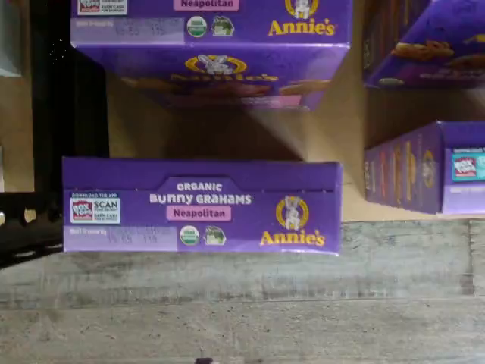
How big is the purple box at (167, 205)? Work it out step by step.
True span ≈ 13.5 cm
Edge pixels: (63, 204), (340, 209)
Apparent span = √((340 - 63)² + (209 - 204)²) = 277 px
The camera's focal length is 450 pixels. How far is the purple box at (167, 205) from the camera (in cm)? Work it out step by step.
Depth = focal length × true span / apparent span = 450 × 13.5 / 277 = 21.9 cm
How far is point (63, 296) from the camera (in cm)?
50.9
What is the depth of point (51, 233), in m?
0.330
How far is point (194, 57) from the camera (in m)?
0.238
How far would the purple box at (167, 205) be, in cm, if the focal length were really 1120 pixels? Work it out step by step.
Depth = focal length × true span / apparent span = 1120 × 13.5 / 277 = 54.6 cm
